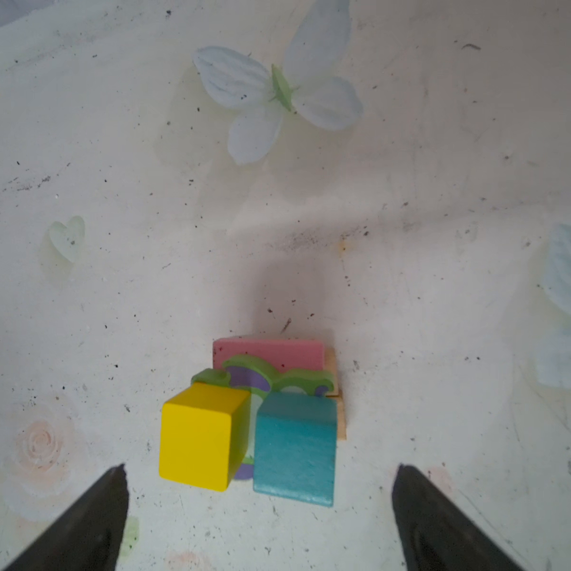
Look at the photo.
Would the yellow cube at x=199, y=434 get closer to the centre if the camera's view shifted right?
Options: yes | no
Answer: no
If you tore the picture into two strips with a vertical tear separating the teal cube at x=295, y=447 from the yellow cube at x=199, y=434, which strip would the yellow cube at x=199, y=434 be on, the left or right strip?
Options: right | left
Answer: left
